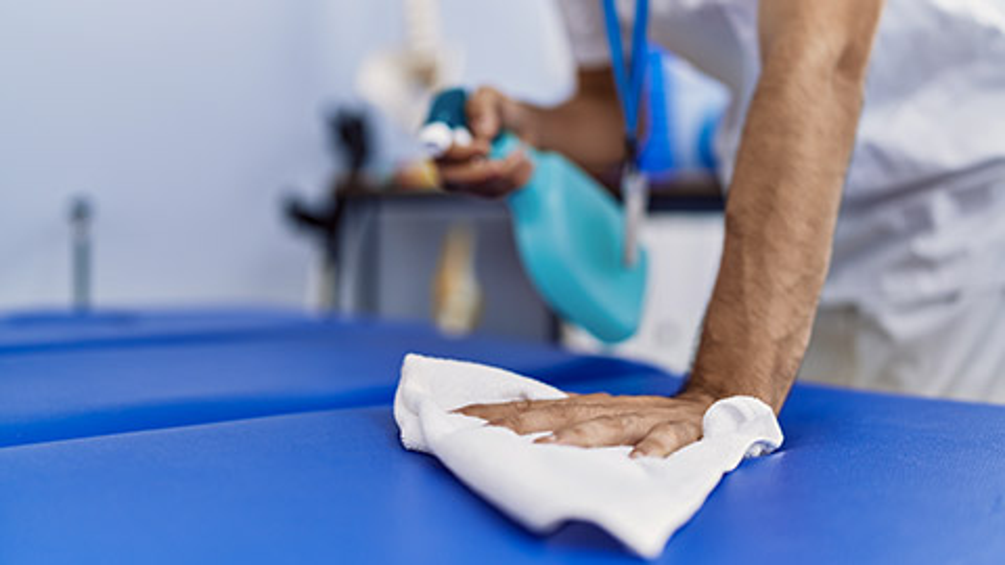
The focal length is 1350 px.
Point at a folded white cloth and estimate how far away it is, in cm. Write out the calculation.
Location: (566, 467)
Endpoints: (394, 417), (771, 450)
Span in the image = sqrt((771 - 394)^2 + (450 - 417)^2) = 378 px
Real span ≈ 27.0 cm
Distance = focal length * real span / span in the image = 1350 * 27.0 / 378 = 96.4 cm
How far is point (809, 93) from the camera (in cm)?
128.0
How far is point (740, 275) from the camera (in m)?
1.255
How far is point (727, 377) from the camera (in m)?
1.210
